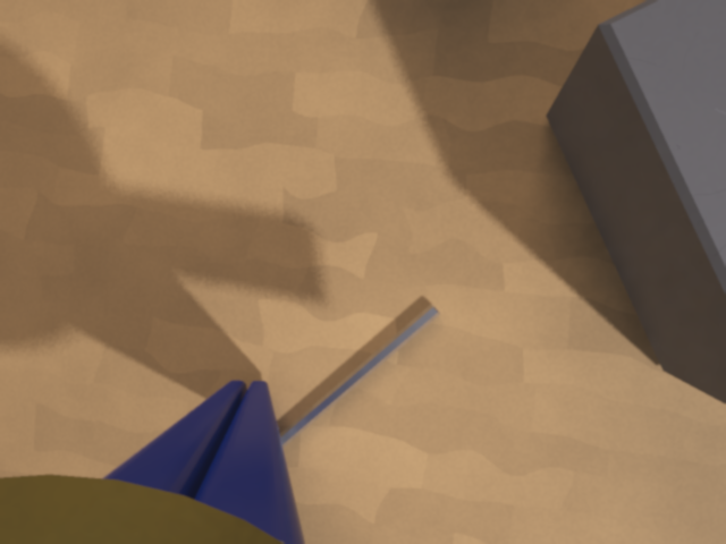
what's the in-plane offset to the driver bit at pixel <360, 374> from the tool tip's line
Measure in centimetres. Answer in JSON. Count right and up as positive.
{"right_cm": 2.7, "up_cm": 0.9}
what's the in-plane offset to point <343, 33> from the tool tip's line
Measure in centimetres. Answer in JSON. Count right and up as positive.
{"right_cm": 2.3, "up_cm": 8.6}
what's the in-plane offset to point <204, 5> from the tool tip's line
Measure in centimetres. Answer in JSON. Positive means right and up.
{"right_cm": -1.1, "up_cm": 9.4}
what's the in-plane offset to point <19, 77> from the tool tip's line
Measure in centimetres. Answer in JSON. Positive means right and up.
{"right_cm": -6.4, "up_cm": 7.8}
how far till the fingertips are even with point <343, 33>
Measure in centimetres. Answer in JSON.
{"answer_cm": 1.5}
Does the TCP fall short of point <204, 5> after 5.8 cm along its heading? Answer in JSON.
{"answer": false}
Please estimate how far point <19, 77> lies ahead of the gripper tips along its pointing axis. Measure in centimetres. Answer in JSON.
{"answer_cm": 3.2}
